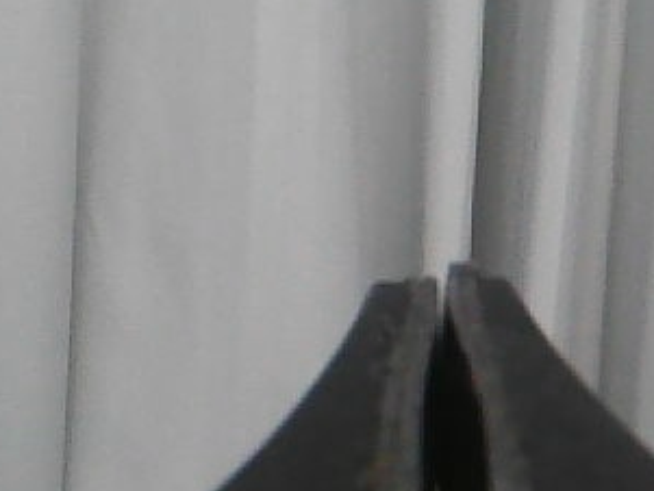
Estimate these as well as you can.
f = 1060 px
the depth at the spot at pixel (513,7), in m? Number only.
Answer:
0.697
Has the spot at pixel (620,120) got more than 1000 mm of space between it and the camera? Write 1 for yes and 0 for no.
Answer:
0
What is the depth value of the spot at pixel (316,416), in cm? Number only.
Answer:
9.2
